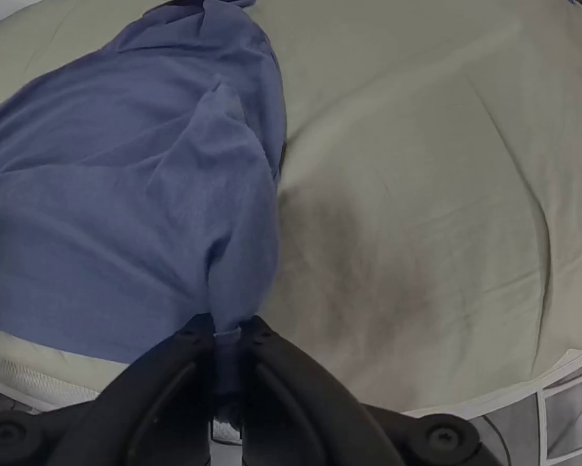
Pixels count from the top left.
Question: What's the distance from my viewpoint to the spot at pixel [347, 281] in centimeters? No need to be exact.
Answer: about 17 centimetres

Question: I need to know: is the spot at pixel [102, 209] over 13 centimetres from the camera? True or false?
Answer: true

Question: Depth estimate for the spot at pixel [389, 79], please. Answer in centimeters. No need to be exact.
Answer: about 24 centimetres

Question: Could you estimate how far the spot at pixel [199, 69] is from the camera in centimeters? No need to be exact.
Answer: about 23 centimetres

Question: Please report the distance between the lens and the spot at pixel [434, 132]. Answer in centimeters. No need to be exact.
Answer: about 21 centimetres

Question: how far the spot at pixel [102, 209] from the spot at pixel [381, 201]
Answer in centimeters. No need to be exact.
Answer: about 19 centimetres

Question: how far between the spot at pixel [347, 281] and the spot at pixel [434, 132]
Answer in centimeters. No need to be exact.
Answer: about 14 centimetres

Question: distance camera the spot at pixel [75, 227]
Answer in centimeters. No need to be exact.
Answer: about 17 centimetres

